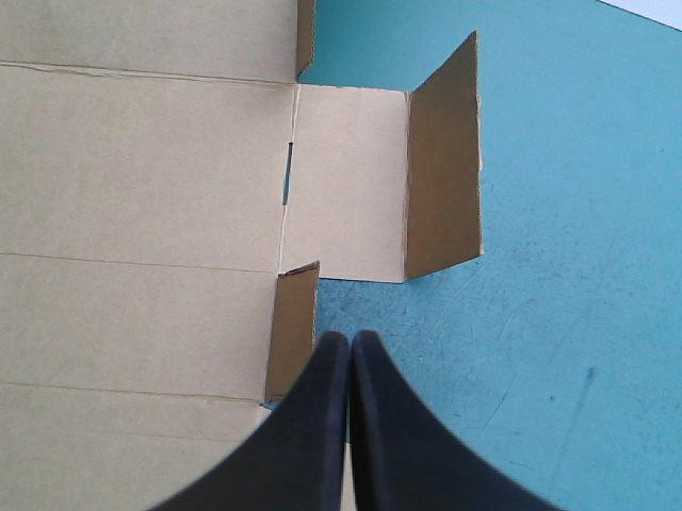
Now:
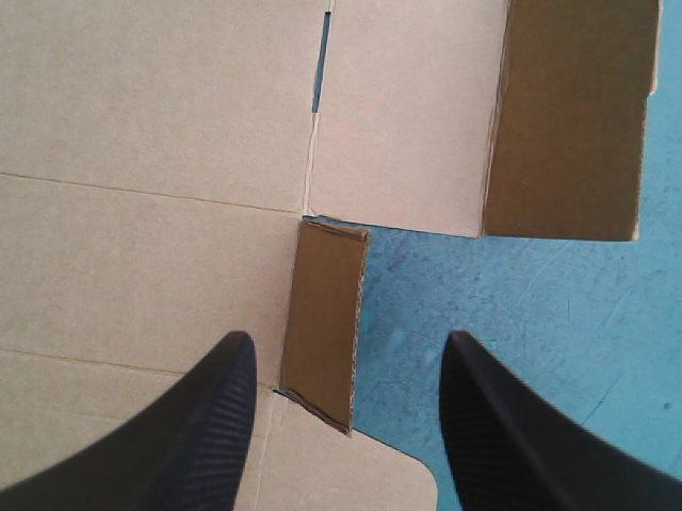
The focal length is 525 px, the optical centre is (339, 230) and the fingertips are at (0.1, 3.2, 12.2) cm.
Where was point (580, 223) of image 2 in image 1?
[454, 253]
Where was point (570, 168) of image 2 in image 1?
[447, 222]
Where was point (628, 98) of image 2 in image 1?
[470, 175]
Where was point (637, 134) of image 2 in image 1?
[476, 193]
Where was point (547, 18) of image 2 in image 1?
[428, 137]
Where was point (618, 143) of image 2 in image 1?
[468, 201]
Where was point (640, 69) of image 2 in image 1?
[474, 157]
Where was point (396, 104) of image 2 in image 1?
[340, 197]
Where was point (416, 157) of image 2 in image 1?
[355, 230]
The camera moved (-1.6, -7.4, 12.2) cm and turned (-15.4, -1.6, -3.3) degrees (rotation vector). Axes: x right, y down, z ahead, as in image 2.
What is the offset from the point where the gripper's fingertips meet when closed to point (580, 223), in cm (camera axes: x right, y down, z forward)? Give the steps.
Same point in image 1: (454, 253)
Lens distortion: small
Corrected for the turn = (454, 253) rotated by (15.4, 1.6, 3.3) degrees = (475, 117)
Shift in y = 117 - 223 = -106 px
Pixels from centre = 117 - 230 = -113 px
Depth = (focal length * move down - pixels from centre * move ahead) / shift = (525 * (-7.4) - (-113) * 12.2) / (-106) = (-3885 - (-1378.6)) / (-106) = -2506.4 / (-106) = 23.6 cm
Right of the camera = (x - centre x) * depth / focal length = (580 - 339) * 23.6 / 525 = 10.8 cm
Down from the camera = (y - centre y) * depth / focal length = (223 - 230) * 23.6 / 525 = -0.3 cm
Offset = (right, down, depth) - fingertips = (10.8, -0.3, 23.6) - (0.1, 3.2, 12.2) = (10.7, -3.5, 11.4) cm
Is that point where the fingertips would close? no
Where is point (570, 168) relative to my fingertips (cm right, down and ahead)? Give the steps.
Same point in image 1: (447, 222)
Lens distortion: small
Corrected for the turn = (447, 222) rotated by (15.4, 1.6, 3.3) degrees = (472, 83)
Shift in x = 472 - 570 = -98 px
Pixels from centre = 472 - 339 = 133 px
Depth = (focal length * move right - pixels from centre * move ahead) / shift = (525 * (-1.6) - 133 * 12.2) / (-98) = (-840 - 1622.6) / (-98) = -2462.6 / (-98) = 25.1 cm
Right of the camera ≈ 10.9 cm
Down from the camera ≈ -2.9 cm
Offset = (right, down, depth) - fingertips = (10.9, -2.9, 25.1) - (0.1, 3.2, 12.2) = (10.8, -6.1, 12.9) cm
Is that point where the fingertips would close? no
